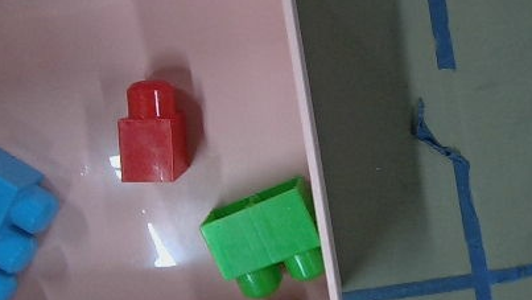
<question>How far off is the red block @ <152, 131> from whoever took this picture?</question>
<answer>The red block @ <152, 131> sits 0.353m from the camera.</answer>
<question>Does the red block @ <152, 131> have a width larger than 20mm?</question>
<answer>yes</answer>
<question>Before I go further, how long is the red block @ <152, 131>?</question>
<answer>The longest measurement of the red block @ <152, 131> is around 0.059m.</answer>
